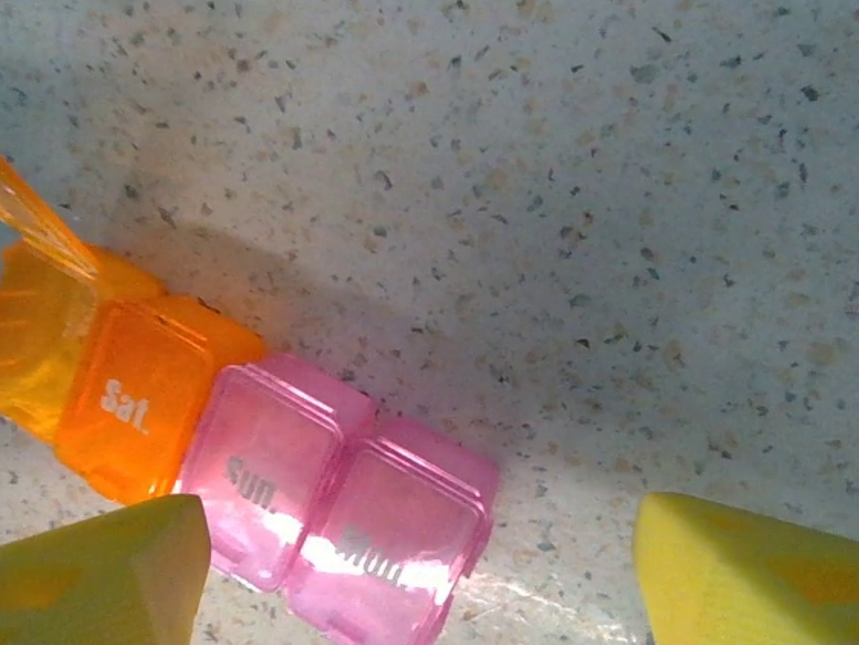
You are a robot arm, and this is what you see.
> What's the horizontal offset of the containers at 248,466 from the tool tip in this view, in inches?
left 1.3 inches
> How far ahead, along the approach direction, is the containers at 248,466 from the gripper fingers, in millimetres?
19 millimetres
